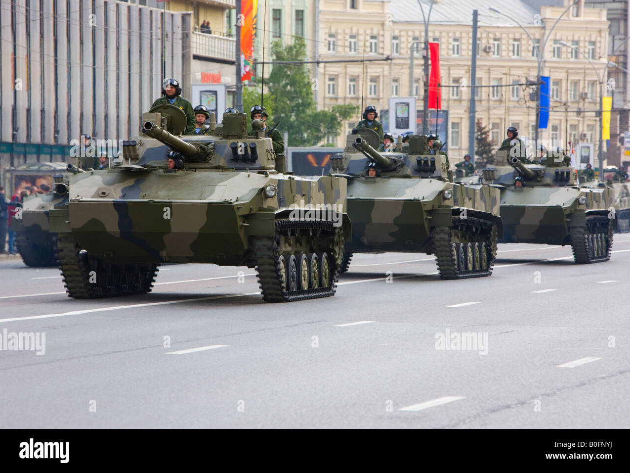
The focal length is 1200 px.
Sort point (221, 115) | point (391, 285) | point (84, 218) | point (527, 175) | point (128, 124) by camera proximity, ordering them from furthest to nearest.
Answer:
point (128, 124), point (221, 115), point (527, 175), point (391, 285), point (84, 218)

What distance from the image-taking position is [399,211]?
819 inches

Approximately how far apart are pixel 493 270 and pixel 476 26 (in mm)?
23982

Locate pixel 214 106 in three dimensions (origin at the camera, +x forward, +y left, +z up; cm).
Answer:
(3678, 307, 398)

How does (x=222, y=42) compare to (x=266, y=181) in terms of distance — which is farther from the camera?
(x=222, y=42)

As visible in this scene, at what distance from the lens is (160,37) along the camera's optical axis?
51473 millimetres

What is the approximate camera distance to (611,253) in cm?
3212

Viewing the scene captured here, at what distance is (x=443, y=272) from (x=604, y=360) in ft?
35.0

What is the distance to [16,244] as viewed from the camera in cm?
2455

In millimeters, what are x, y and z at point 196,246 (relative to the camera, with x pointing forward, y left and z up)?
(15243, 1502, -128)

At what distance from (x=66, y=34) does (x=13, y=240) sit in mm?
16766

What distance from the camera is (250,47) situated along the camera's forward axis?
4803 centimetres

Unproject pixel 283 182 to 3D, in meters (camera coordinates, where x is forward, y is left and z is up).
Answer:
(15.80, 0.41, 0.71)

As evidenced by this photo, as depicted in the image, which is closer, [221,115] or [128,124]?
[221,115]

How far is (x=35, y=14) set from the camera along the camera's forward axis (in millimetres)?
42256

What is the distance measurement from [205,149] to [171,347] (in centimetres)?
569

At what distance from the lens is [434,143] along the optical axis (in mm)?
22920

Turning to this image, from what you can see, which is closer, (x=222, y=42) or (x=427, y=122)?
(x=427, y=122)

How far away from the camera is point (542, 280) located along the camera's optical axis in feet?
69.5

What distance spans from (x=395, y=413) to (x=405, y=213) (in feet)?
43.1

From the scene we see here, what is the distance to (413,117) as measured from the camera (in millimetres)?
46435

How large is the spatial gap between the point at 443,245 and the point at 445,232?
0.23 metres
